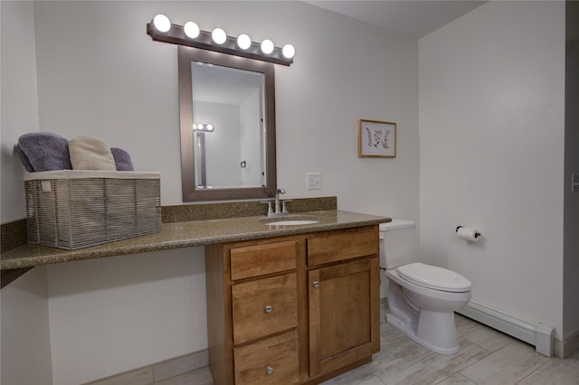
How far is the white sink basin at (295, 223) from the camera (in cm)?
156.0
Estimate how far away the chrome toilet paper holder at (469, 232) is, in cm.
194.7
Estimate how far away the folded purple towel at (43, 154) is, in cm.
96.0
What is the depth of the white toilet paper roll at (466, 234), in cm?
196.0
